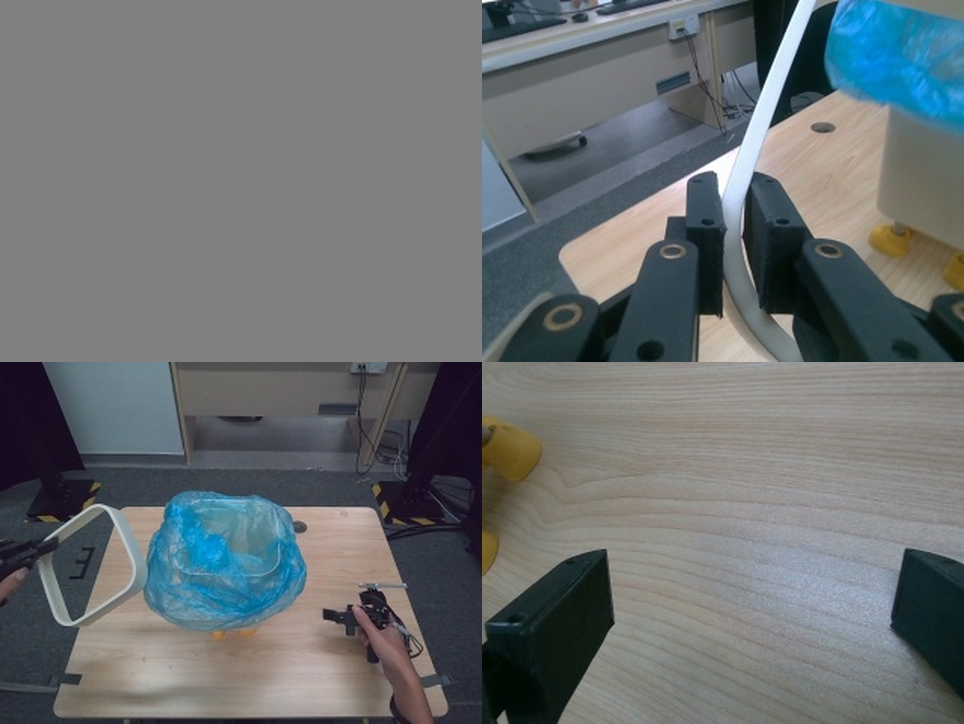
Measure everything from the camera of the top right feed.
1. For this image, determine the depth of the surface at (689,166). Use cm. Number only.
164.8
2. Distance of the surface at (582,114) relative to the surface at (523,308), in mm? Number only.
813
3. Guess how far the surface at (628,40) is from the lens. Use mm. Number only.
1388
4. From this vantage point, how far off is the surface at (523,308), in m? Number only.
1.055
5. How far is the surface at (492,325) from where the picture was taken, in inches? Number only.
40.1
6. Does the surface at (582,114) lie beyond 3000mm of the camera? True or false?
false
